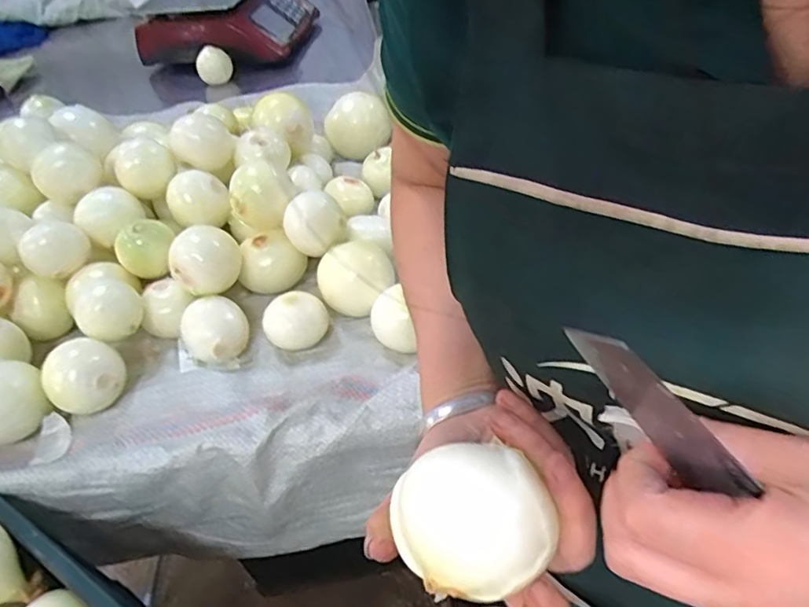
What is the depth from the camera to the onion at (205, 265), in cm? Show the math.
Edge pixels: (168, 260), (241, 260)
Physical size across the line of sight: about 8.0 cm
Size in the image = 241 - 168 = 73 px
Focal length: about 550 px
Distance = focal length * physical size / size in the image = 550 * 8.0 / 73 = 60.3 cm
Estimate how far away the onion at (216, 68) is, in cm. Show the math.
Edge pixels: (213, 46), (213, 86)
Physical size across the line of sight: about 8.8 cm
Size in the image = 86 - 46 = 40 px
Distance = focal length * physical size / size in the image = 550 * 8.8 / 40 = 121.0 cm
